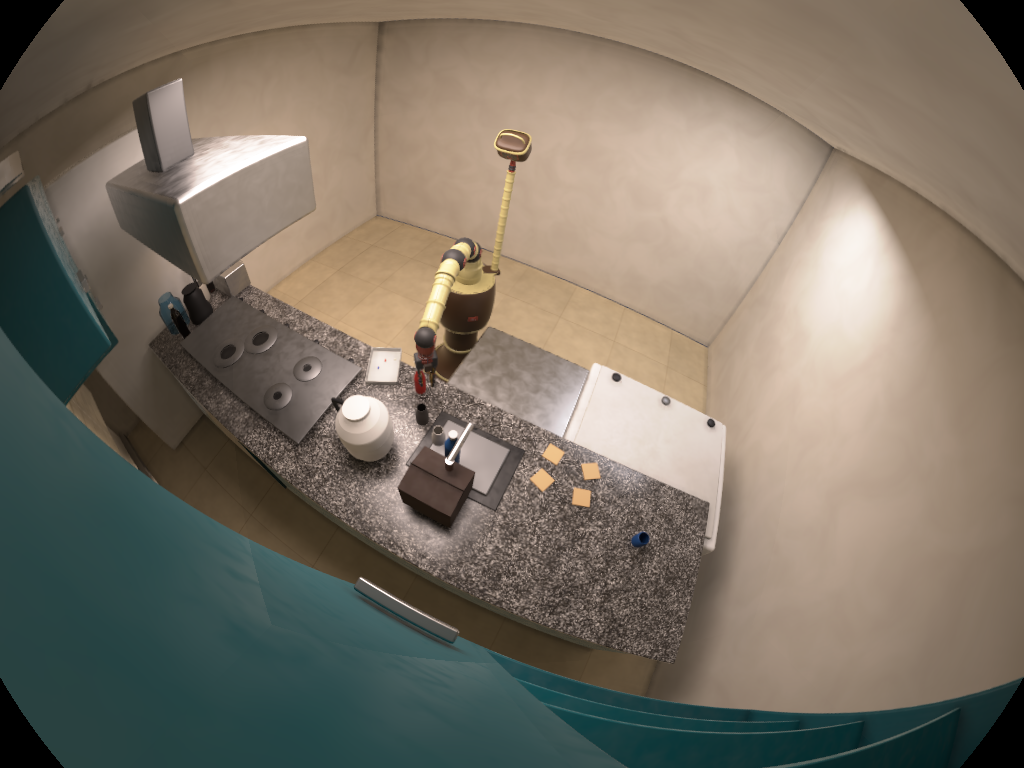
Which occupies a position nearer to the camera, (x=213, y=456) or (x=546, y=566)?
(x=546, y=566)

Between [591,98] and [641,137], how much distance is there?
0.568 meters

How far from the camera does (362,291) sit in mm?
3311

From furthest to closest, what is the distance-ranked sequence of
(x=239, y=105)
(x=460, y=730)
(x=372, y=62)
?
(x=372, y=62), (x=239, y=105), (x=460, y=730)

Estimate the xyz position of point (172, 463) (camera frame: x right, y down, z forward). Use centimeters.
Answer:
(-272.2, 63.7, 187.4)

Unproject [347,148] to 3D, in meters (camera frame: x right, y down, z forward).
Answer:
(-1.866, -2.671, 3.117)

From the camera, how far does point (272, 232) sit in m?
0.820

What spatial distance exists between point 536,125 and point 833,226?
2718mm

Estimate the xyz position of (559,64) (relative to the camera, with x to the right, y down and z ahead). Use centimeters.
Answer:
(41.9, -282.1, 222.6)

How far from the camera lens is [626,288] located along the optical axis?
3.690 meters

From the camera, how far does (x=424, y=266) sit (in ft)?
12.116

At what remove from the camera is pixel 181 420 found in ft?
6.413

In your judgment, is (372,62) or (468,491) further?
(372,62)

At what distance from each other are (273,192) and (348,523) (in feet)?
3.940

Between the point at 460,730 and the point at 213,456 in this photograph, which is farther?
the point at 213,456

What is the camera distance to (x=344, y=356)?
1.715m

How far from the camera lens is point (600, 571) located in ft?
4.215

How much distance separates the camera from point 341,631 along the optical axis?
146 millimetres

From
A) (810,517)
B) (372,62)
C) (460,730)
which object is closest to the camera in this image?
(460,730)

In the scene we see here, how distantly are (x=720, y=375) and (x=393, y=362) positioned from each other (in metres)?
2.964

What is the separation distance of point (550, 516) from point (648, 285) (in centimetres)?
298.1

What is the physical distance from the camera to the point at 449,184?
3594 mm

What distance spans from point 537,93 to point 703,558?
4050mm
